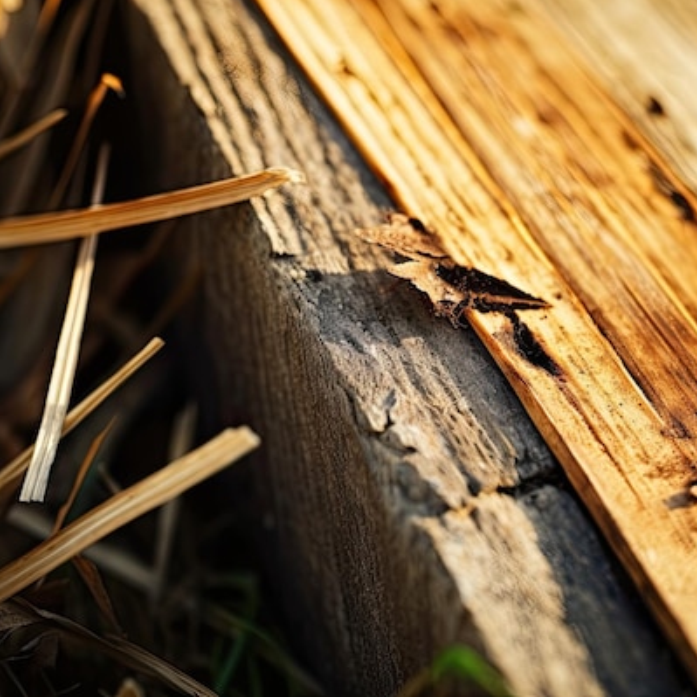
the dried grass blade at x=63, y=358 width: 0.5 centimetres
